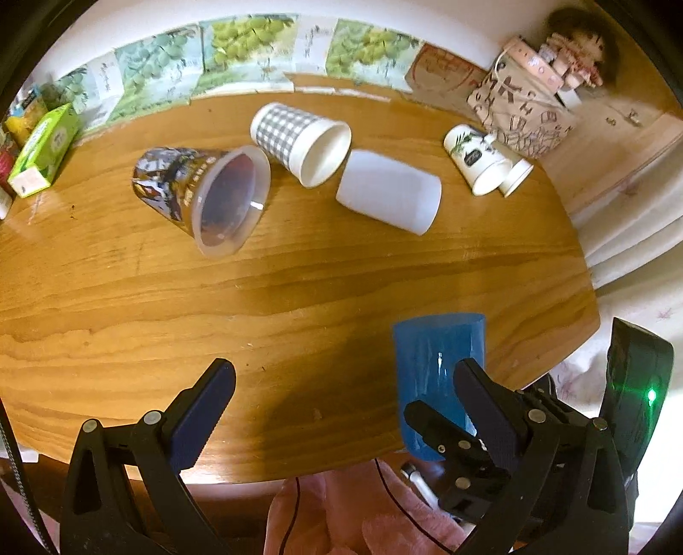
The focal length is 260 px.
Operator: How far off is the patterned bag at column 521, row 115 from whoever took this picture? Reply in plain English.
Robot: 313 mm or so.
Operator: In this image, which is closer: the panda cup at column 474, row 158 or the checked paper cup at column 299, row 139? Reply in plain English.
Robot: The checked paper cup, it seems.
Operator: In terms of distance from the camera, by what margin does the surface at column 396, row 219 exceed the surface at column 300, row 375? Reply in plain English.
Robot: Something like 30 mm.
Operator: At what distance from the camera does the surface at column 237, row 399 appear? Reply in plain English.
Robot: Roughly 180 mm from the viewpoint.
Operator: Tell me the distance from the viewpoint to the surface at column 432, row 218. Reply in plain English.
Robot: I'd say 220 mm.
